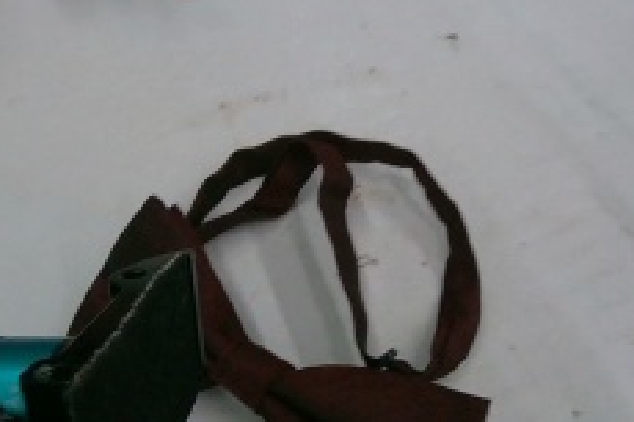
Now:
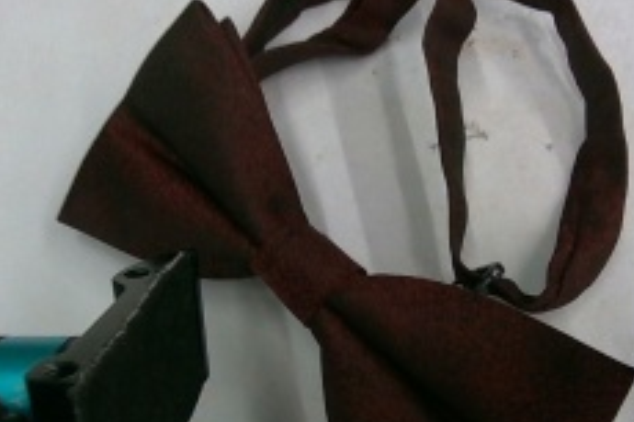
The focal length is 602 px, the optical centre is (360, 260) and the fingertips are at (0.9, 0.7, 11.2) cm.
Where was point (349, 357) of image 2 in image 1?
out of view
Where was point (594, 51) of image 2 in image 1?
[441, 192]
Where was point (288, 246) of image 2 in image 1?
[235, 356]
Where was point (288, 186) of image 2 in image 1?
[231, 316]
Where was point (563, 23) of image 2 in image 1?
[420, 175]
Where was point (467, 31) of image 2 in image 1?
[348, 191]
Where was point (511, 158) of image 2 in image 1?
[397, 275]
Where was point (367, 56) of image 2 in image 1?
[281, 216]
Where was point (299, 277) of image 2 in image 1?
[246, 376]
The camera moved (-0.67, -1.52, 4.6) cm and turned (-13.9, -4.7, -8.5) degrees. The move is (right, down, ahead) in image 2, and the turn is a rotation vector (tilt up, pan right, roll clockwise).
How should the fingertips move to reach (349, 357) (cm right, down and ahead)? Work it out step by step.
Same point in image 1: out of view, so can't triangulate
Depth by eye ≈ 9.1 cm
Right of the camera = (x − centre x) × depth ÷ focal length = (349 − 360) × 9.1 ÷ 602 = -0.2 cm
Down from the camera = (y − centre y) × depth ÷ focal length = (357 − 260) × 9.1 ÷ 602 = 1.5 cm
From the fingertips = (right, down, depth) − fingertips = (-0.2, 1.5, 9.1) − (0.9, 0.7, 11.2) = (-1.1, 0.8, -2.1) cm
Between the fingers? yes
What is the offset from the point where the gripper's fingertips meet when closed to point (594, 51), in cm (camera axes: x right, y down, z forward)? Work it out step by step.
Same point in image 1: (441, 192)
Lens distortion: small
With the camera's turn undone = (441, 192) rotated by (13.9, 4.7, 8.5) degrees = (519, 53)
Disparity in x = 519 − 594 = -75 px
Pixels from centre = 519 − 360 = 159 px
Depth = (focal length × move right − pixels from centre × move ahead) ÷ disparity = (602 × (-0.67) − 159 × 4.6) ÷ (-75) = (-403.34 − 731.4) ÷ (-75) = -1134.74 ÷ (-75) = 15.1 cm
Right of the camera = (x − centre x) × depth ÷ focal length = (594 − 360) × 15.1 ÷ 602 = 5.9 cm
Down from the camera = (y − centre y) × depth ÷ focal length = (51 − 260) × 15.1 ÷ 602 = -5.2 cm
From the fingertips = (right, down, depth) − fingertips = (5.9, -5.2, 15.1) − (0.9, 0.7, 11.2) = (5.0, -5.9, 3.9) cm
Between the fingers? no
